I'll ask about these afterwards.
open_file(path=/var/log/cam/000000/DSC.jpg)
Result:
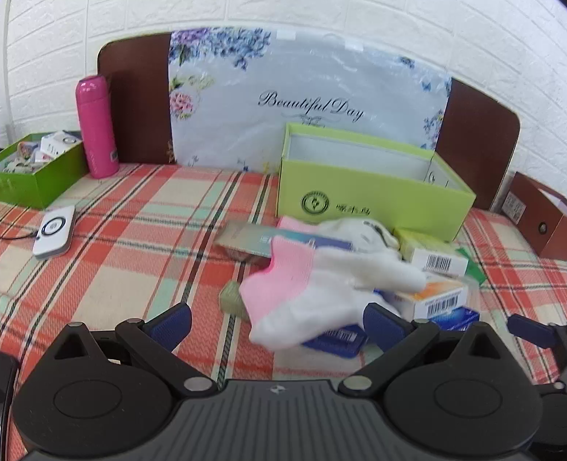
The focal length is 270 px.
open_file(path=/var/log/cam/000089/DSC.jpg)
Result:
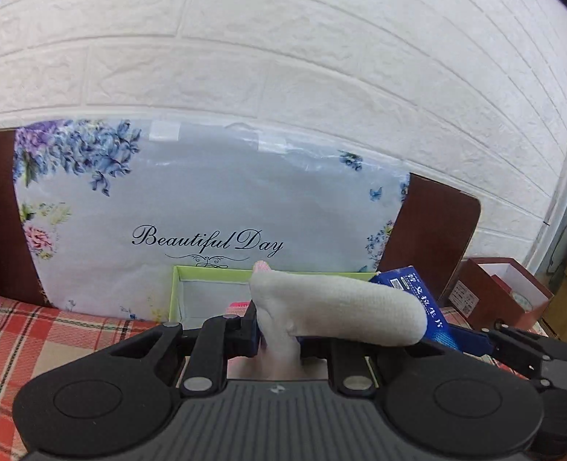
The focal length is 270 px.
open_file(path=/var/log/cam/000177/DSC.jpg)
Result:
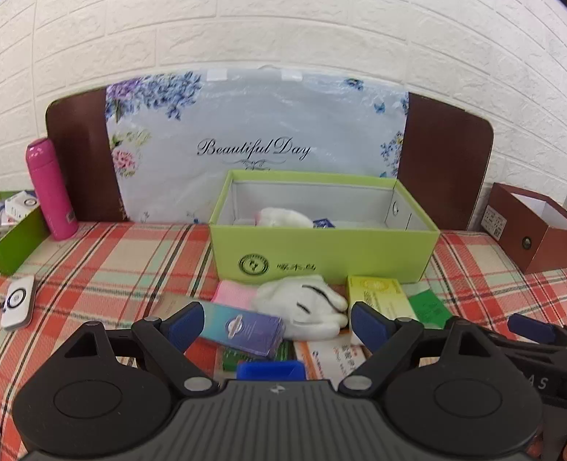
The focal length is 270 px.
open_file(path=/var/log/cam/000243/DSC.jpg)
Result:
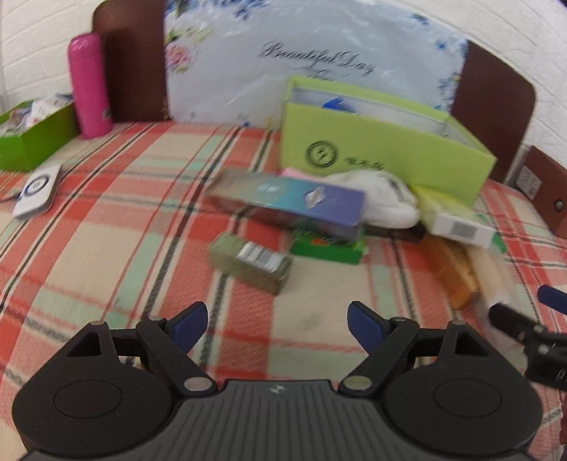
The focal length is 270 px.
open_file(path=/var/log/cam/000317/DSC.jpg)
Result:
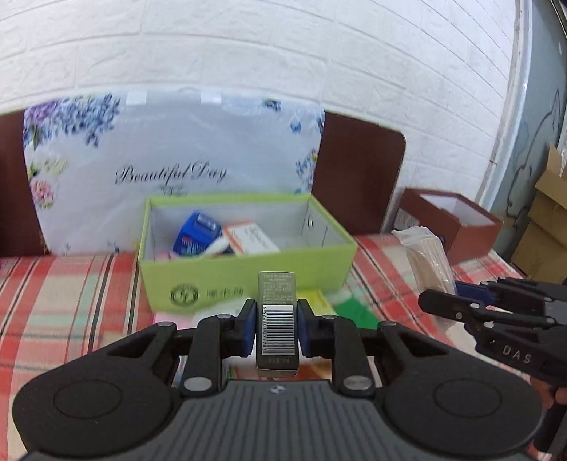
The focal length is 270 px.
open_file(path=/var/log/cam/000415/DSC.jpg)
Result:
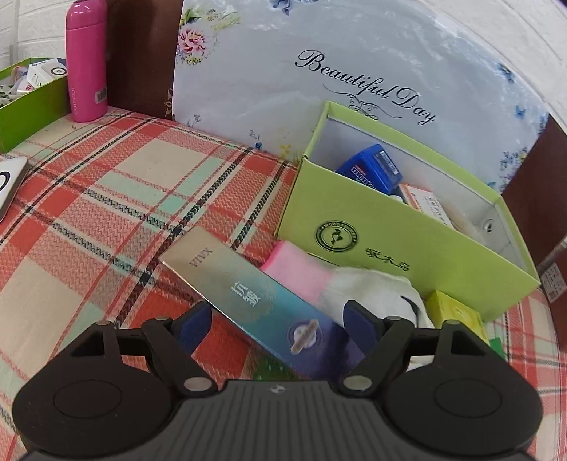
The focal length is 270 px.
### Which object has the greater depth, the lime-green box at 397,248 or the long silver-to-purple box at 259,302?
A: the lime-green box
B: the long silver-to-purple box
A

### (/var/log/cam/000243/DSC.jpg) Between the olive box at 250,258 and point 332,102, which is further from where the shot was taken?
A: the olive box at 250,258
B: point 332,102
B

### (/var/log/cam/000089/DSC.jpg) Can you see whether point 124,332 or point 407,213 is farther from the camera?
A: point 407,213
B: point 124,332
A

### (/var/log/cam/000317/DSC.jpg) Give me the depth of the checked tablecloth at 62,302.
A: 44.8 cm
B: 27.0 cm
B

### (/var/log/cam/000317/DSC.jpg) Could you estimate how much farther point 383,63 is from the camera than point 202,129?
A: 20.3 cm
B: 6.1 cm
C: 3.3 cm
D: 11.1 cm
B

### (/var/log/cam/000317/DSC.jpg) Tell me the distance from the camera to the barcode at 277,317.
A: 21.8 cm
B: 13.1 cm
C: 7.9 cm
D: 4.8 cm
B

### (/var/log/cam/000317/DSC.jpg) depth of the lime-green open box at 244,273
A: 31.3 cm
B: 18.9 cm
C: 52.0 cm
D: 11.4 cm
A

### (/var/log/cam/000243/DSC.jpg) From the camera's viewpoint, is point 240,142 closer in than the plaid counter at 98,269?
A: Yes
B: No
B

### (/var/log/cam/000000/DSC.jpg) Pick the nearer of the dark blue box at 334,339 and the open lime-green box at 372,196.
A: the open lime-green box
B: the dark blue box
B

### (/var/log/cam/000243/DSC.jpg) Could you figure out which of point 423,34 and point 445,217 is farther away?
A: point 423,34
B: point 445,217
A

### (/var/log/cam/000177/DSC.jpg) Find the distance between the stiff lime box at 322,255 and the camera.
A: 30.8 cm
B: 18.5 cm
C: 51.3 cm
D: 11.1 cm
A

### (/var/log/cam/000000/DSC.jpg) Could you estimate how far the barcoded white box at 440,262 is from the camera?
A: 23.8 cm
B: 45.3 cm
A

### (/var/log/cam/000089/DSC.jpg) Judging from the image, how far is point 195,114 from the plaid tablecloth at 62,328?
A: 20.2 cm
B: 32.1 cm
B

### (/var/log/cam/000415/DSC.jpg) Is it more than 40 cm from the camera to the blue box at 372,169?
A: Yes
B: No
B

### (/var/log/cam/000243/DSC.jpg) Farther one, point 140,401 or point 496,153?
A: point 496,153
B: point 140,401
A

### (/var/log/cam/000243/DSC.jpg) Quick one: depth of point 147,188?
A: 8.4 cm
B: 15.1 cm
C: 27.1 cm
C

